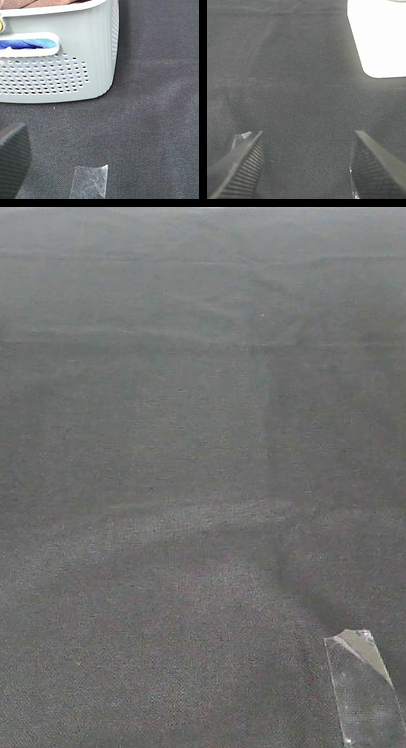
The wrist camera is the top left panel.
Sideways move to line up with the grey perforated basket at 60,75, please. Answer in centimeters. 9.6 cm left
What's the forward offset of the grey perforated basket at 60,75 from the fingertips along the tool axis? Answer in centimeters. About 23.4 cm
